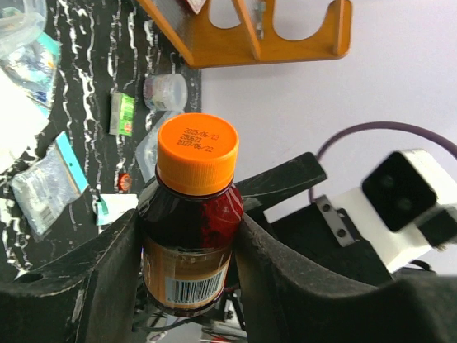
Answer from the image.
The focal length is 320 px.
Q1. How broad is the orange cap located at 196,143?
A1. To fit around the orange cap located at 196,143, the fingers should spread 2.6 centimetres.

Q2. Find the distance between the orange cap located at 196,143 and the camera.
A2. From the look of it, the orange cap located at 196,143 is 10.9 centimetres from the camera.

